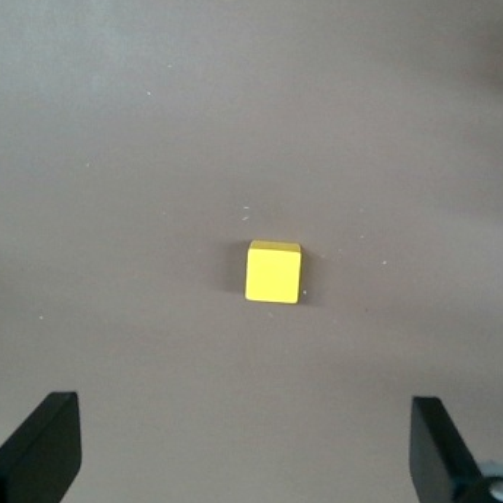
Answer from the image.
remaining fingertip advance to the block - 367mm
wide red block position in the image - no wide red block visible
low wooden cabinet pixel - not in frame
